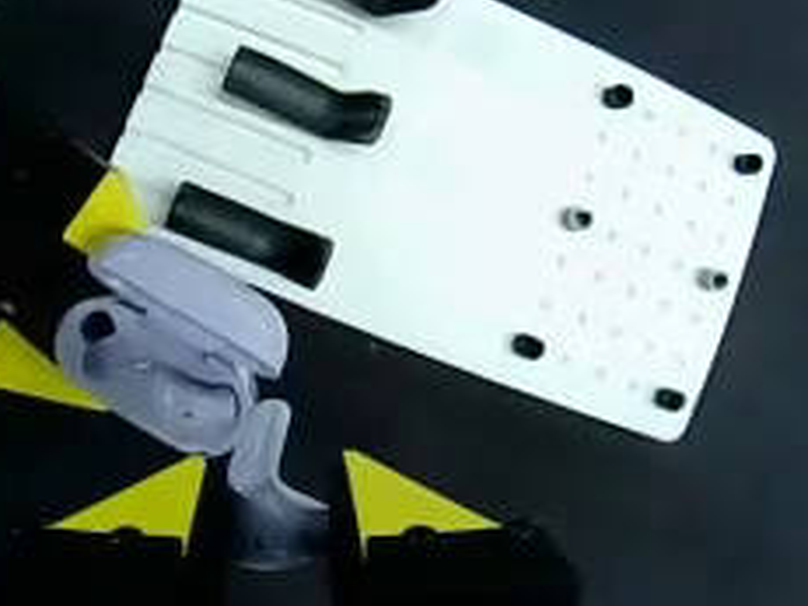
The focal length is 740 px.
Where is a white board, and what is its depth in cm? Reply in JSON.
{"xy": [519, 204], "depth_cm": 31.5}
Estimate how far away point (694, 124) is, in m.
0.319
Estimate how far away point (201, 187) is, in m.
0.294
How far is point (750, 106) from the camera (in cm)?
32.5
